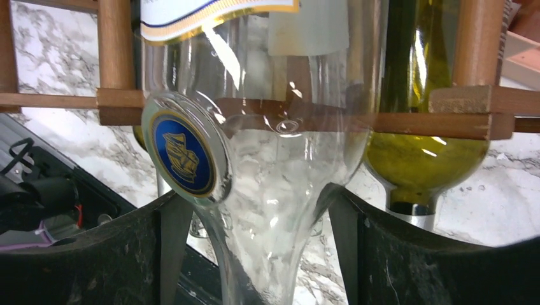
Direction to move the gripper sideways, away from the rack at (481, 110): left.
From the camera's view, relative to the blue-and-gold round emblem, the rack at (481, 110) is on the right.
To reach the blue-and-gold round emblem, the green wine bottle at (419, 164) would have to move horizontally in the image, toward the left.
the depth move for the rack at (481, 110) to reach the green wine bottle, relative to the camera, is farther
